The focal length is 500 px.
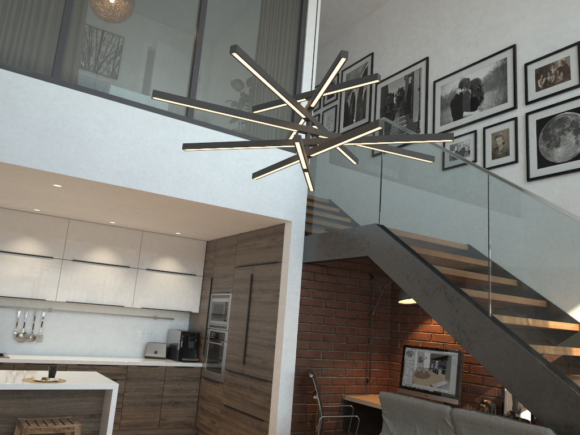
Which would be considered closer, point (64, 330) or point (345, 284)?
point (345, 284)

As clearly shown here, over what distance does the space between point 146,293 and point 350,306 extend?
2575 millimetres

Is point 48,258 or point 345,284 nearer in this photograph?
point 345,284

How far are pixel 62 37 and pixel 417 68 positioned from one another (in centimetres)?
376

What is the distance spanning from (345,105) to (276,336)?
11.4 ft

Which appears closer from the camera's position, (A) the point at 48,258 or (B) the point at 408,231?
(B) the point at 408,231

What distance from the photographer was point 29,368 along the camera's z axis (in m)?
5.16

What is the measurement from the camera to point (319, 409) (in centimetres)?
476

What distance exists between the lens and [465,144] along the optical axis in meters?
5.03

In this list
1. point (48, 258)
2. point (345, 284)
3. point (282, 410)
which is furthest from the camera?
point (48, 258)

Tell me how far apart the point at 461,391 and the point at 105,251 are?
4.18m

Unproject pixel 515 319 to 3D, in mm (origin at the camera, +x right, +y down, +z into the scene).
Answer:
(1354, 612, 3021)

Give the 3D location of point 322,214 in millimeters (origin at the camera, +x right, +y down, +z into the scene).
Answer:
(313, -31, 4920)

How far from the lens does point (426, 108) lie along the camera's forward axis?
18.3 ft

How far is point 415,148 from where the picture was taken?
3.99m

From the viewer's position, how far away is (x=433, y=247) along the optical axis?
3.66 m

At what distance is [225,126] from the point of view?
4770 mm

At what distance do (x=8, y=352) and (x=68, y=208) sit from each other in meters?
1.83

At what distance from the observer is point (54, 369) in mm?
3856

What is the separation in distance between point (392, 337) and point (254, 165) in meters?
2.40

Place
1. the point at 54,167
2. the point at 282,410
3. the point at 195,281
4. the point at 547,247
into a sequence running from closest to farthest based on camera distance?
the point at 547,247 < the point at 54,167 < the point at 282,410 < the point at 195,281

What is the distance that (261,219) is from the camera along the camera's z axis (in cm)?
501

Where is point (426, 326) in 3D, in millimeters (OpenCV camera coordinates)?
(1378, 1099, 5061)
